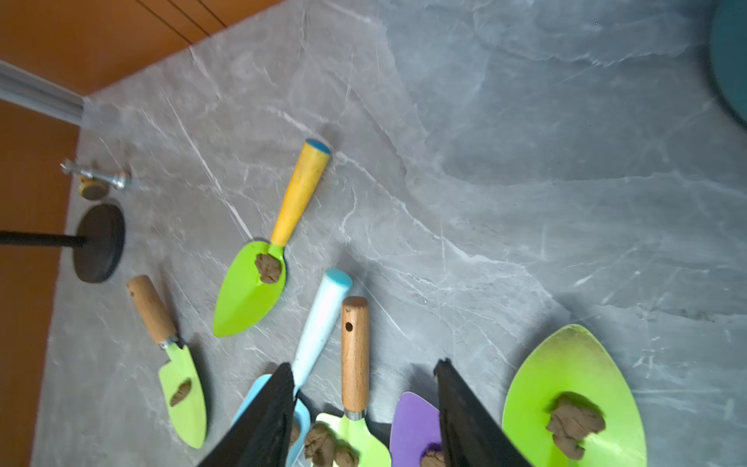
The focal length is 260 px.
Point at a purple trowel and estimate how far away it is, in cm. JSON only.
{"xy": [416, 429], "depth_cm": 19.3}
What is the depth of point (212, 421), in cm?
28.2
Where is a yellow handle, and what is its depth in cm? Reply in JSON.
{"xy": [315, 153], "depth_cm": 22.5}
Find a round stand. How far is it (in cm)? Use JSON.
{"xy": [97, 245], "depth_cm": 38.3}
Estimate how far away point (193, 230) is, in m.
0.332
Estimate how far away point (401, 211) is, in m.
0.228
